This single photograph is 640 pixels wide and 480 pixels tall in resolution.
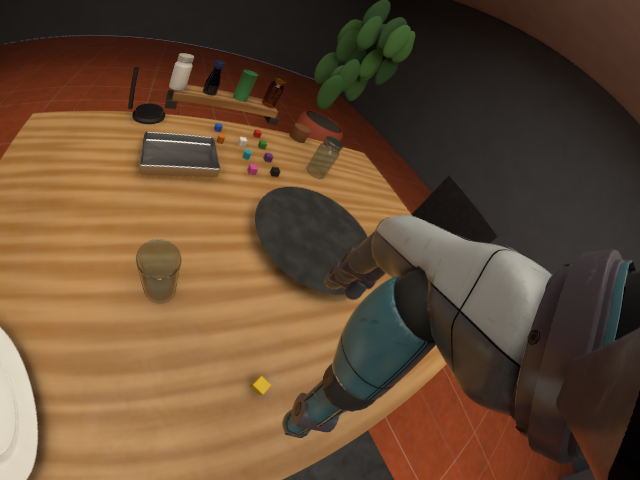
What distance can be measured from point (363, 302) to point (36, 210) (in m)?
0.595

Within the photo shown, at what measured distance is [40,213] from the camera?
0.891 ft

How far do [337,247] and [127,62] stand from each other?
386.3 centimetres

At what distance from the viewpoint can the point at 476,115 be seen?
3216 millimetres

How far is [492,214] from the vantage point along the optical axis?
3212 mm

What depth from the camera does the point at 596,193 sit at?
1880 mm

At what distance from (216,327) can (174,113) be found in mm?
2338

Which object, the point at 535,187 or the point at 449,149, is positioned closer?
the point at 535,187

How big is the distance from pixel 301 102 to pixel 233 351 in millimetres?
4102

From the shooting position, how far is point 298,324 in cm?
45.0

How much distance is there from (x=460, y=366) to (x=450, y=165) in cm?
439.9

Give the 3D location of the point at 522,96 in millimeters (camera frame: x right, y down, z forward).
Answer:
(3053, -2163, 2538)

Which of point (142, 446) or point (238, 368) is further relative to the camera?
point (238, 368)

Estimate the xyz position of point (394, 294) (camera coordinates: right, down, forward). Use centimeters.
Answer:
(3.0, 2.2, 9.7)

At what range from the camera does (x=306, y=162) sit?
848 mm

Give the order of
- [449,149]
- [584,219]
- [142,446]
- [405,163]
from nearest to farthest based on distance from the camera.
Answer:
[142,446], [584,219], [449,149], [405,163]

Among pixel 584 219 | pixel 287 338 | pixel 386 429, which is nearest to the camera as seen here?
pixel 287 338

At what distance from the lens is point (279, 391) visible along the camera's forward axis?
35.0cm

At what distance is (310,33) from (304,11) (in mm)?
590

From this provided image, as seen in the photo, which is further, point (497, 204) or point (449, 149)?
point (449, 149)

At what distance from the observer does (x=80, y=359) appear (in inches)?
8.44

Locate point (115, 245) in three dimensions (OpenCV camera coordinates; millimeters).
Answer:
(-359, 10, 347)

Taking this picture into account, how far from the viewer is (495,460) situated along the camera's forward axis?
1157 mm
